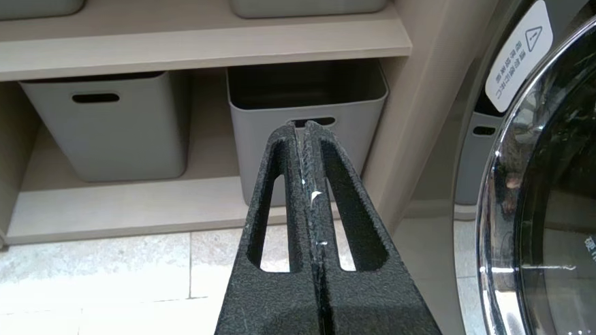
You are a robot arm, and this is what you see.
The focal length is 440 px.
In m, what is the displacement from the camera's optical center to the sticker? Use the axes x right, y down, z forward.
(0.206, -0.089, 0.337)

